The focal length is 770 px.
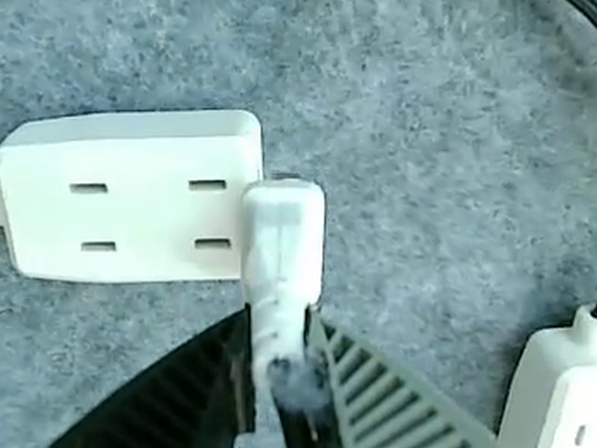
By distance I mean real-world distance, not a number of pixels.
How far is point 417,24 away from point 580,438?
0.334 feet

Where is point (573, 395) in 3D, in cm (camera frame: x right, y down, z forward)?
(6.2, 3.8, 17.3)

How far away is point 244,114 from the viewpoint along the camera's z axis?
0.15 m

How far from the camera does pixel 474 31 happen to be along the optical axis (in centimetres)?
15.7

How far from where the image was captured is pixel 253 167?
0.474ft

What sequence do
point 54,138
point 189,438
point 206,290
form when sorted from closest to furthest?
point 189,438 < point 54,138 < point 206,290

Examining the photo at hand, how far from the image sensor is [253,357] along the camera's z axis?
4.80 inches

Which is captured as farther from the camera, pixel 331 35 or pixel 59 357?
pixel 59 357

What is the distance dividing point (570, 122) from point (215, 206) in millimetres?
80

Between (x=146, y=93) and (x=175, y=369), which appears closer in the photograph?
(x=175, y=369)

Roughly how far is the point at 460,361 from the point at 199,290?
0.07 metres

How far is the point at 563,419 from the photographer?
17.6cm

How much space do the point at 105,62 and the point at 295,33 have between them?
0.124 ft

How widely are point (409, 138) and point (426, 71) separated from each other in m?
0.01

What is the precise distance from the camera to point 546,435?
179 millimetres

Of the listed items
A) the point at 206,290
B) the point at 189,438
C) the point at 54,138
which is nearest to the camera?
the point at 189,438

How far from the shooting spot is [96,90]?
15.5cm

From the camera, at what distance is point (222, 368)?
0.12m

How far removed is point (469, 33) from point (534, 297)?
0.07 metres

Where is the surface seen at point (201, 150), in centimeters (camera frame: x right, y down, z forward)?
(-1.8, -1.3, 14.1)

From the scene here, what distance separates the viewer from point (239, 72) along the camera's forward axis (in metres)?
0.16

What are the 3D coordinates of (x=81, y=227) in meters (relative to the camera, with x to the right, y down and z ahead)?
(-0.041, 0.001, 0.147)

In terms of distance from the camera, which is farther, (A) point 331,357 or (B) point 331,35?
(B) point 331,35
